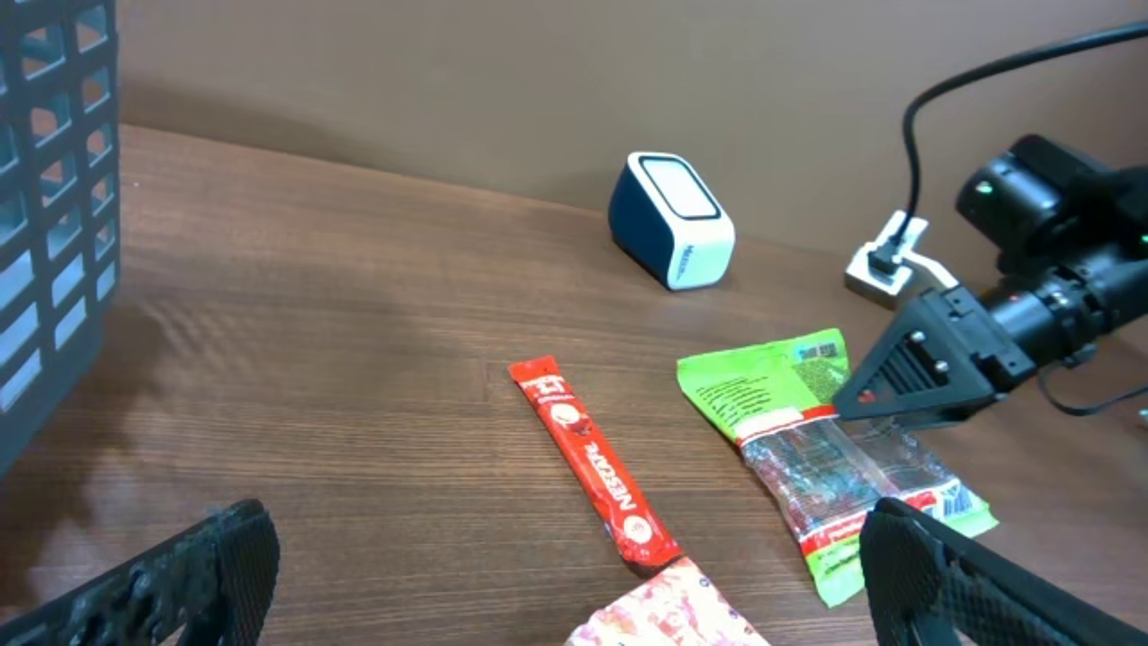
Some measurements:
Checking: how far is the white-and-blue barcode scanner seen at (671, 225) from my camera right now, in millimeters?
Around 518 mm
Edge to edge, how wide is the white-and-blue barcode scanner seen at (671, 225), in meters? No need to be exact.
Around 0.13 m
